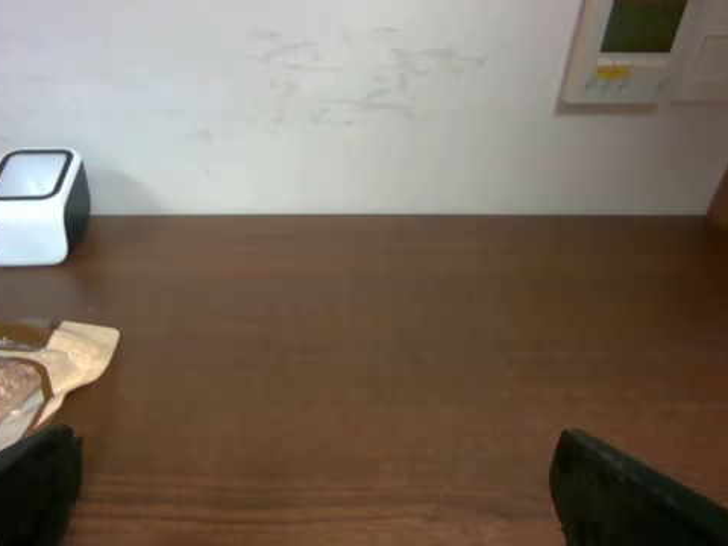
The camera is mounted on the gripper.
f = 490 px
Between the white barcode scanner near (28,207) and the point at (263,431), how far is it? Reply in plain English.
Answer: Going straight from the point at (263,431) to the white barcode scanner near (28,207) covers 0.342 m.
hey which is further back, the white barcode scanner near (28,207) or the point at (137,379)
Reply in plain English.
Answer: Out of the white barcode scanner near (28,207) and the point at (137,379), the one further from the camera is the white barcode scanner near (28,207).
In the actual world, the point at (137,379) is how far from the point at (425,458)? Reply in plain English.
Answer: A straight line from the point at (137,379) to the point at (425,458) would be 0.210 m long.
Camera distance of the point at (414,385)? Reply in plain English.
Answer: From the lens, the point at (414,385) is about 0.367 m away.
